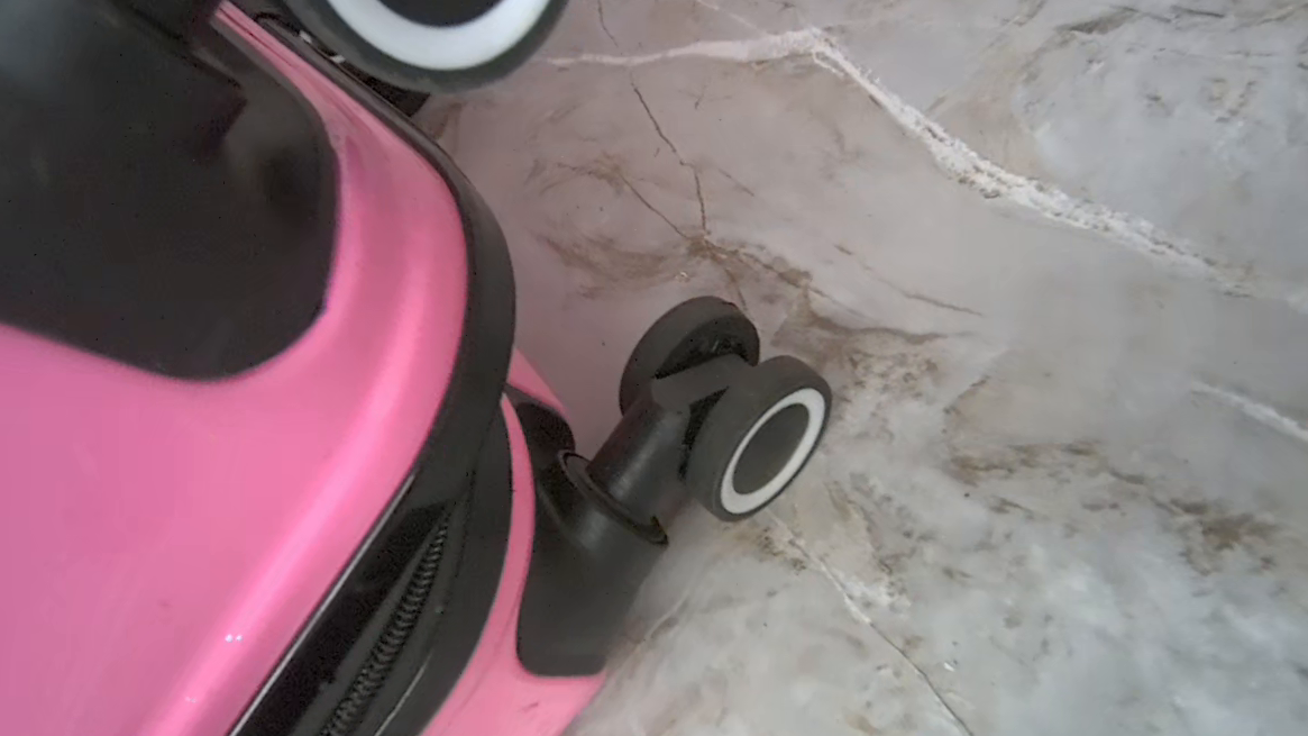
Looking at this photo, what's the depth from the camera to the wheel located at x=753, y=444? The z-distance from the camera to the wheel located at x=753, y=444 is 23.1 centimeters.
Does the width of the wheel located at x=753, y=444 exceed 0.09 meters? no
